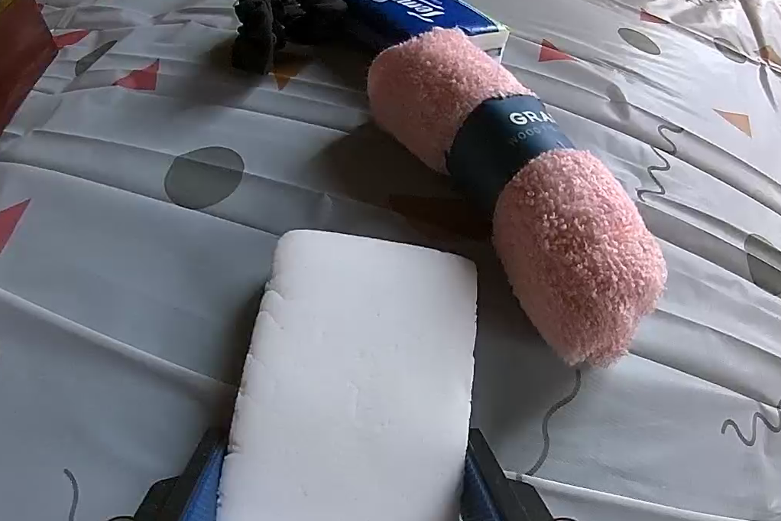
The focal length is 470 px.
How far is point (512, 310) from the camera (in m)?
0.140
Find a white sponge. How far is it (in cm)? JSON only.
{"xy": [338, 504], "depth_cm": 9.9}
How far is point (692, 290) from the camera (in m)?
0.141
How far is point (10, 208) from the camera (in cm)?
16.5
